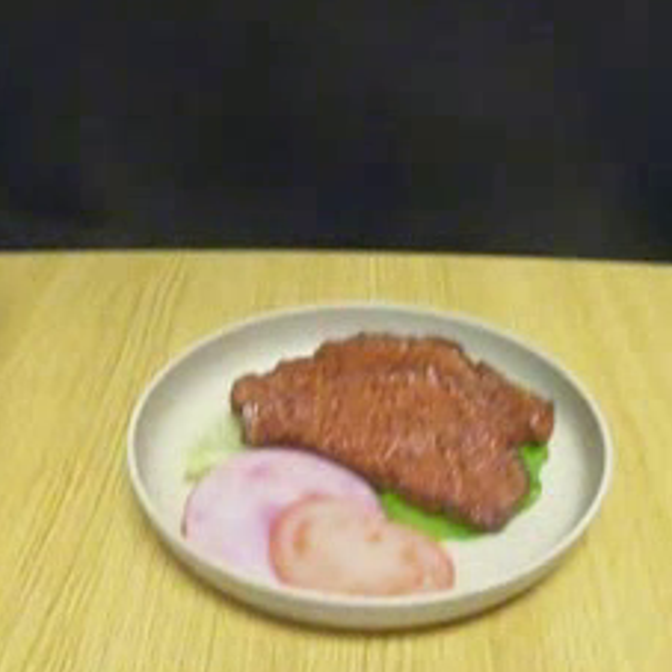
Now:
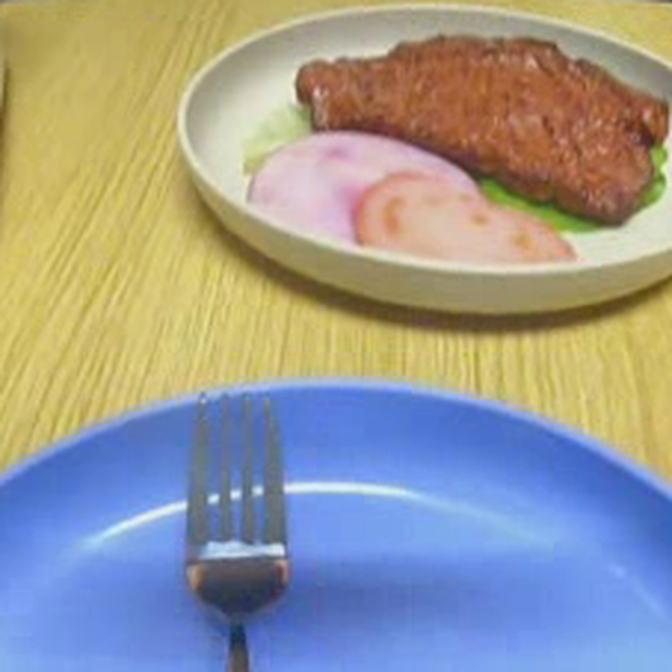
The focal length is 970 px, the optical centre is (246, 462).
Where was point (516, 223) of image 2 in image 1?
[406, 538]
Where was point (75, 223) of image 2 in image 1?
[42, 522]
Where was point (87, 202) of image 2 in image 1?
[52, 502]
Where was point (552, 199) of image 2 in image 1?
[440, 511]
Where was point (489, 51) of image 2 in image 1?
[397, 362]
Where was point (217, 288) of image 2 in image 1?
[157, 596]
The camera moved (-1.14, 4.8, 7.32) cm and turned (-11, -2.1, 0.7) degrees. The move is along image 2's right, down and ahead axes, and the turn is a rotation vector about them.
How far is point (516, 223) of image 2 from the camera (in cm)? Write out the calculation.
Match in image 1: (406, 538)
Lens distortion: too large to triangulate
Depth by eye ≈ 29.4 cm
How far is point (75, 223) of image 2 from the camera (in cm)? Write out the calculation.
Match in image 1: (42, 522)
Lens distortion: too large to triangulate
Depth by eye ≈ 33.6 cm
